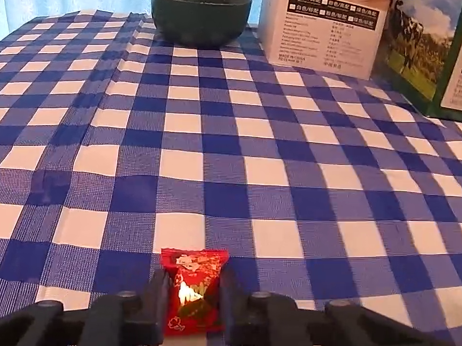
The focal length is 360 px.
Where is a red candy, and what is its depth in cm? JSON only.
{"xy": [193, 304], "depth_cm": 14.0}
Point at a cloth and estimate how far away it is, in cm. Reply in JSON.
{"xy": [91, 145], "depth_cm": 24.8}
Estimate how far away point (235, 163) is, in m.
0.25
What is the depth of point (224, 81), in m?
0.35
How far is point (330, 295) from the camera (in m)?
0.18
